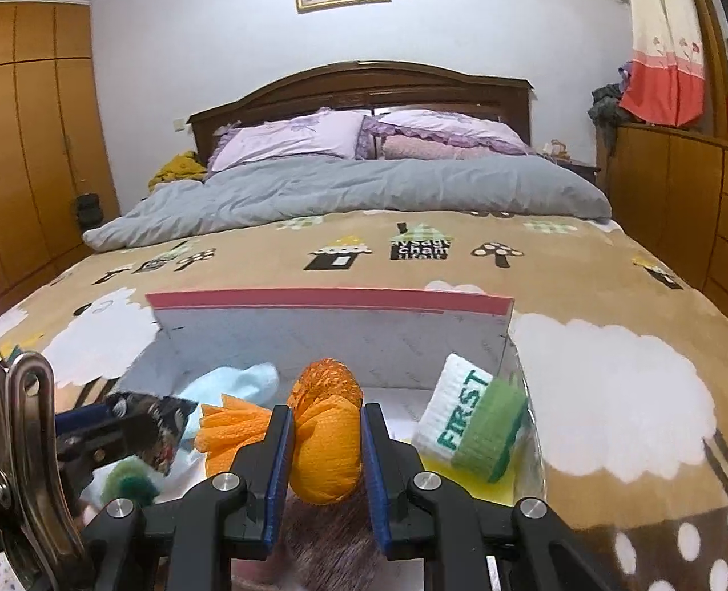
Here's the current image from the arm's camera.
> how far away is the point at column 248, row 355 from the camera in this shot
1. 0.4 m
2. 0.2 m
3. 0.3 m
3
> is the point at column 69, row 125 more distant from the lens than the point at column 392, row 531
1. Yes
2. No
1
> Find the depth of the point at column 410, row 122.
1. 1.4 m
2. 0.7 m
1
